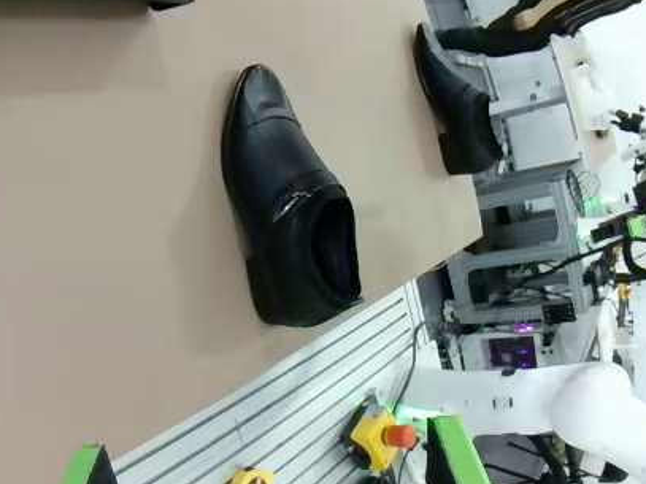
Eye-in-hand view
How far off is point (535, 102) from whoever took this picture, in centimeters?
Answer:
Its depth is about 243.4 centimeters.
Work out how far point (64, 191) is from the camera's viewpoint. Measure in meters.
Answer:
Roughly 0.416 meters.
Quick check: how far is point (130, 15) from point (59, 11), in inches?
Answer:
About 3.0 inches, straight-line.
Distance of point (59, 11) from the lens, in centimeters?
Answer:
Somewhere near 42.6 centimeters.
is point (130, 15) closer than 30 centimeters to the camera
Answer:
Nope.
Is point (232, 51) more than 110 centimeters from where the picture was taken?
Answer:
Nope.
